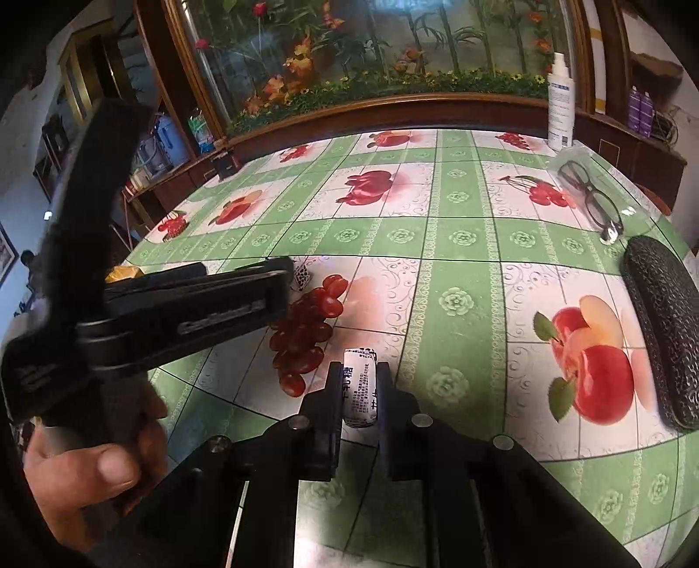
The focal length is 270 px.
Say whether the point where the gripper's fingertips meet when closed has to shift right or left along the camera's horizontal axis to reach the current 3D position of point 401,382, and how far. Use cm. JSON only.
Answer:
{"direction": "right", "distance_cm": 2.3}

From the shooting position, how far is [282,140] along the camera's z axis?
42.21 inches

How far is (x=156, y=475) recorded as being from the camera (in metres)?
0.082

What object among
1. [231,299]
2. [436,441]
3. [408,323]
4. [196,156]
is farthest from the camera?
[196,156]

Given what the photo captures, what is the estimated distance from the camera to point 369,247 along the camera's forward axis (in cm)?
21.5

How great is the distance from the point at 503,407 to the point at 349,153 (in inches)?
16.29

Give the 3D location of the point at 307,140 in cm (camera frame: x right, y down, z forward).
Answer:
(-22.2, -73.1, 105.3)

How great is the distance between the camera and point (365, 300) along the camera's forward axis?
180 millimetres

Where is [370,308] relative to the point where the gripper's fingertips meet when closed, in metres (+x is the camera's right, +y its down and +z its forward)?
(0.008, -0.032, 0.045)

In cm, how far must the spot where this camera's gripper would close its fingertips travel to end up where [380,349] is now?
2.8

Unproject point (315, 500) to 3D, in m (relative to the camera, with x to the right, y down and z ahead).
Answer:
(-0.020, 0.097, 0.104)

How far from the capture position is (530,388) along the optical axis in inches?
4.49

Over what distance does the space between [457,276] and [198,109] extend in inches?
63.00

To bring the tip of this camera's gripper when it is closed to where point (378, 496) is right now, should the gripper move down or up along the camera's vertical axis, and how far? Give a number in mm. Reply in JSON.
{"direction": "down", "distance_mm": 54}

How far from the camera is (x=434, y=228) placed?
8.49 inches

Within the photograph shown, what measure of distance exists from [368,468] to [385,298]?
0.347 feet

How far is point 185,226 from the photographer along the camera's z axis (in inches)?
14.89

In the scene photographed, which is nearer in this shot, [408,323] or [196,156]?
[408,323]

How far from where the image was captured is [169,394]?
0.164 m

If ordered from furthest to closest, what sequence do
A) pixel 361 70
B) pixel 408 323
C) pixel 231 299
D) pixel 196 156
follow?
1. pixel 196 156
2. pixel 361 70
3. pixel 408 323
4. pixel 231 299

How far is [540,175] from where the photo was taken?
0.242 metres

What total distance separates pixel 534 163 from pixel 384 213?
0.768 feet

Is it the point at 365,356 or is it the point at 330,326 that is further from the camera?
the point at 330,326

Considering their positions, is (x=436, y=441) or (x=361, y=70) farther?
(x=361, y=70)

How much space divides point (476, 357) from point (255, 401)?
13.1cm

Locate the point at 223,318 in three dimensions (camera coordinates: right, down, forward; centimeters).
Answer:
(-4.6, 0.6, 8.4)

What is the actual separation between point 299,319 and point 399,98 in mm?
1063
